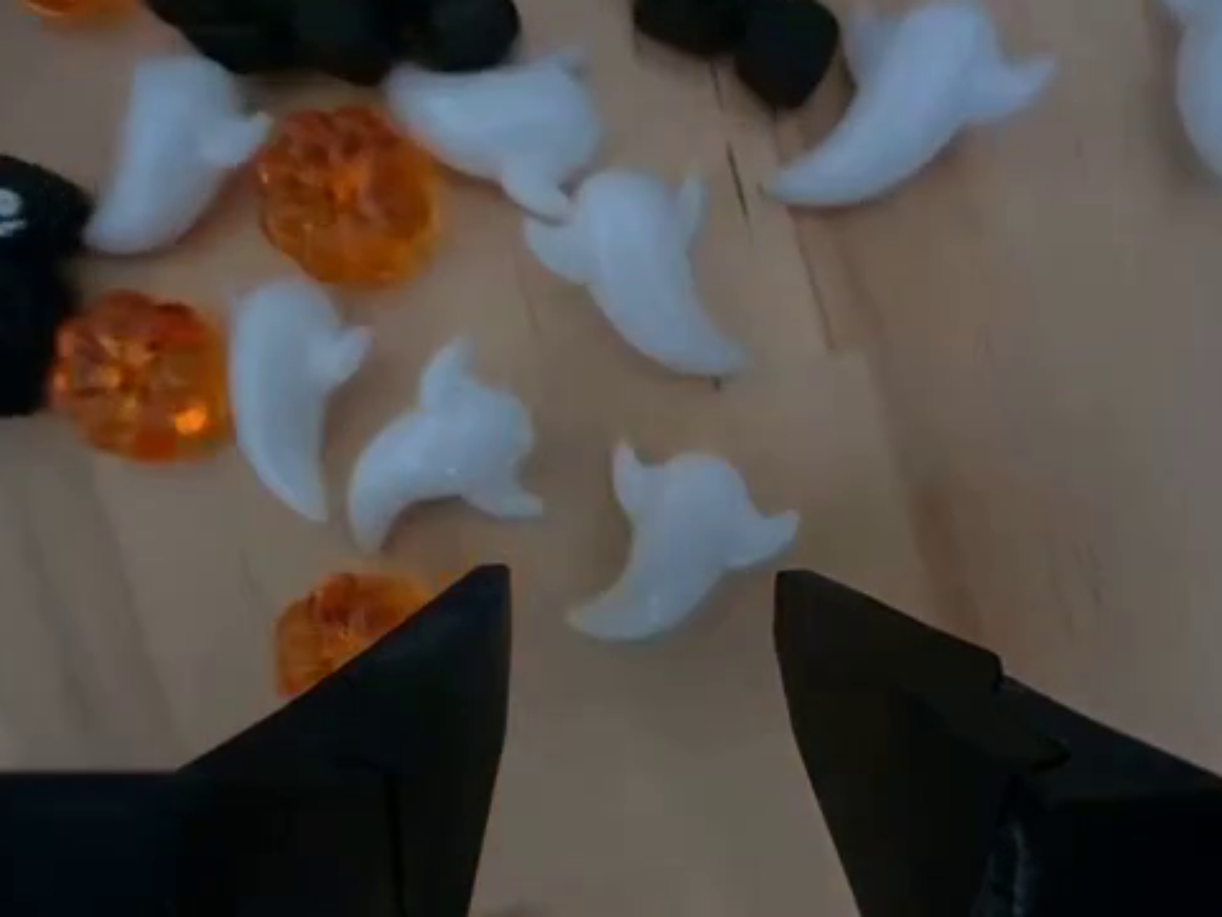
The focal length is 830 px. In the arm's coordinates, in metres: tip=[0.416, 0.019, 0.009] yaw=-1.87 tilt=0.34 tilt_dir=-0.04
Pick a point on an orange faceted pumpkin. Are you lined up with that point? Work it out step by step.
Orange faceted pumpkin: at (347, 179)
Spot straight below the gripper: (665, 600)
Gap right in the image ≈ -0.042 m
Gap up in the image ≈ 0.058 m
Image right, in the arm's axes = (cos(yaw), sin(yaw)) = (cos(-1.87), sin(-1.87)) = (-0.295, -0.956)
Image up, in the arm's axes = (-sin(yaw), cos(yaw)) = (0.956, -0.295)
Move = gap right × image right + gap up × image up = -0.042 × (-0.295, -0.956) + 0.058 × (0.956, -0.295) = (0.068, 0.023) m
Target = tip + move = (0.416, 0.019) + (0.068, 0.023) = (0.484, 0.042) m
Distance to move = √(0.068² + 0.023²) = 0.072 m
Lined up (within 0.02 m)? 0.072 ≥ 0.02, so no
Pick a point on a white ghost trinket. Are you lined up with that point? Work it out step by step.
White ghost trinket: at (703, 536)
Spot straight below the gripper: (665, 600)
Gap right in the image ≈ 0.005 m
Gap up in the image ≈ 0.010 m
Image right, in the arm's axes = (cos(yaw), sin(yaw)) = (cos(-1.87), sin(-1.87)) = (-0.295, -0.956)
Image up, in the arm's axes = (-sin(yaw), cos(yaw)) = (0.956, -0.295)
Move = gap right × image right + gap up × image up = 0.005 × (-0.295, -0.956) + 0.010 × (0.956, -0.295) = (0.008, -0.008) m
Target = tip + move = (0.416, 0.019) + (0.008, -0.008) = (0.424, 0.011) m
Distance to move = √(0.008² + (-0.008)²) = 0.011 m
Lined up (within 0.02 m)? 0.011 < 0.02, so yes
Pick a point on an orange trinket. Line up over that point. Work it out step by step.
Orange trinket: at (337, 622)
Spot straight below the gripper: (665, 600)
Gap right in the image ≈ -0.046 m
Gap up in the image ≈ -0.003 m
Image right, in the arm's axes = (cos(yaw), sin(yaw)) = (cos(-1.87), sin(-1.87)) = (-0.295, -0.956)
Image up, in the arm's axes = (-sin(yaw), cos(yaw)) = (0.956, -0.295)
Move = gap right × image right + gap up × image up = -0.046 × (-0.295, -0.956) + (-0.003) × (0.956, -0.295) = (0.011, 0.045) m
Target = tip + move = (0.416, 0.019) + (0.011, 0.045) = (0.427, 0.064) m
Distance to move = √(0.011² + 0.045²) = 0.046 m
Already lined up (within 0.02 m)? 0.046 ≥ 0.02, so no
